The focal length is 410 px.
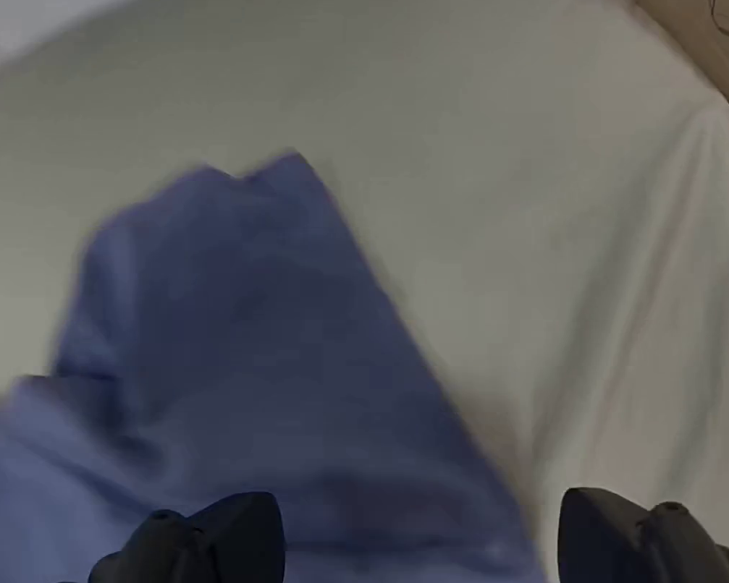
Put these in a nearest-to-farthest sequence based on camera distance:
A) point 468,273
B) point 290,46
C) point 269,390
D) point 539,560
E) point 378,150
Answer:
point 539,560 → point 269,390 → point 468,273 → point 378,150 → point 290,46

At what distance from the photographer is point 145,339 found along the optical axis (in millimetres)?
170

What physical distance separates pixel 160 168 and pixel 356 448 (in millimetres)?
213

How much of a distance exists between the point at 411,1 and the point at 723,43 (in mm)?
314

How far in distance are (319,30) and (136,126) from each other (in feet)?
0.585

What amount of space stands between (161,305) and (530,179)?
0.191 m

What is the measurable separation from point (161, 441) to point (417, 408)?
0.110 m

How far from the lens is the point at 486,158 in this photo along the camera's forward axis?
20.9cm

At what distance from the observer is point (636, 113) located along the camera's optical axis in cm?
22.7

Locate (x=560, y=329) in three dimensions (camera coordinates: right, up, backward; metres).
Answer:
(0.078, -0.015, -0.151)

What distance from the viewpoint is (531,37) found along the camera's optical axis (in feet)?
0.959

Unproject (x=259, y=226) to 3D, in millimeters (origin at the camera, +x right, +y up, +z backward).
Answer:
(-52, 32, -197)

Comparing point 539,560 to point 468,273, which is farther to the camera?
point 468,273

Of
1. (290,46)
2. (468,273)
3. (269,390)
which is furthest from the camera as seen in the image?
(290,46)

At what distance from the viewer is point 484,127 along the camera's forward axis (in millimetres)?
224

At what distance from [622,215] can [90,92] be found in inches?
19.25

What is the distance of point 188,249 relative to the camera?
0.631 ft

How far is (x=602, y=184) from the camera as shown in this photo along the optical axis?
0.630 ft

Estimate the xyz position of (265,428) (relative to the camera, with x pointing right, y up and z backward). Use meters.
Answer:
(-0.037, -0.049, -0.143)

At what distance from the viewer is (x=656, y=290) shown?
0.508 ft

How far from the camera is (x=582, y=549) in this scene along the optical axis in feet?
0.266

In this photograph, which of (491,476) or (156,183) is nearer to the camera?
(491,476)

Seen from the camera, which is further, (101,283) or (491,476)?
(101,283)
